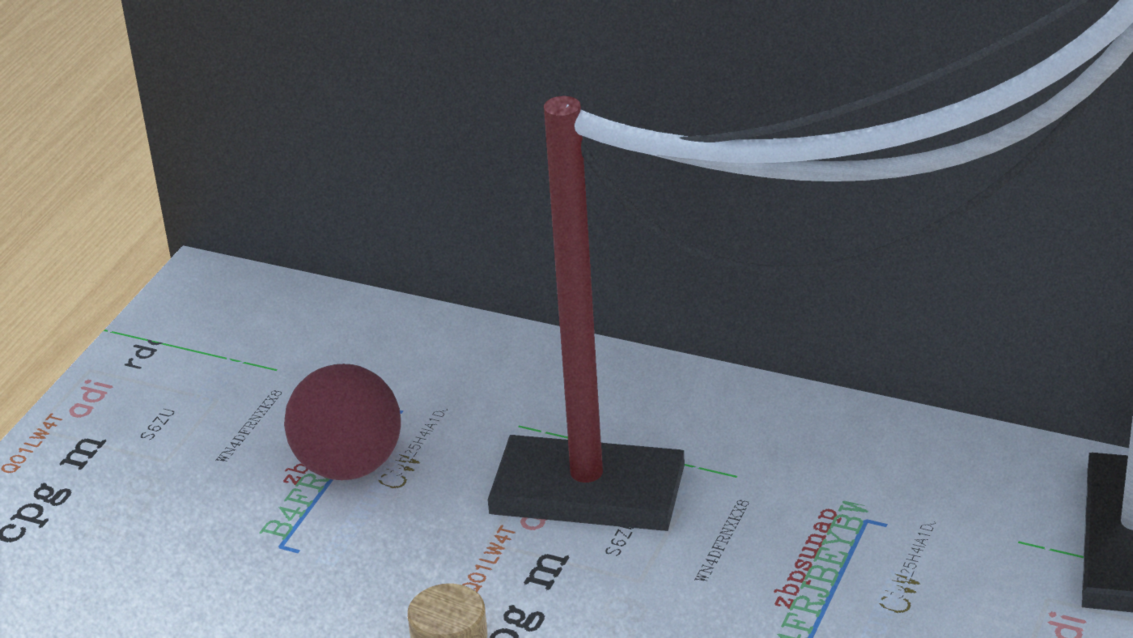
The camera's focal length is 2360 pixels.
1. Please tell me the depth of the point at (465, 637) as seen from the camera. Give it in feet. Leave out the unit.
4.0
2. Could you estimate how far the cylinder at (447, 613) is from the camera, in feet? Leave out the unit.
4.1
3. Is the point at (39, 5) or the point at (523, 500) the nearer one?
point at (523, 500)
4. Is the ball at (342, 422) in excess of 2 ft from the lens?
yes
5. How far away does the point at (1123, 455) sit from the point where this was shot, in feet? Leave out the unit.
4.3
